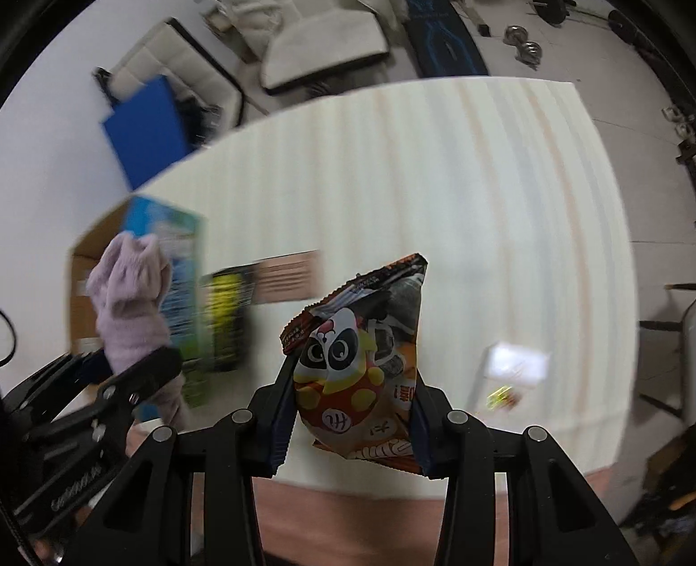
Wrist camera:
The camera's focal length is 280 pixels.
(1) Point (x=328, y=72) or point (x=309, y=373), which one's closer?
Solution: point (x=309, y=373)
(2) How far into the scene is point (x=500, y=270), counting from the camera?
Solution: around 22.1 cm
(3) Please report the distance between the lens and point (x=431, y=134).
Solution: around 24.5 cm
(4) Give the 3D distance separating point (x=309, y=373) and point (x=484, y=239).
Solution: around 20.2 cm
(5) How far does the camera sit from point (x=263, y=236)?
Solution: around 29.8 cm
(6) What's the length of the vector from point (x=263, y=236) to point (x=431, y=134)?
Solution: around 21.3 cm
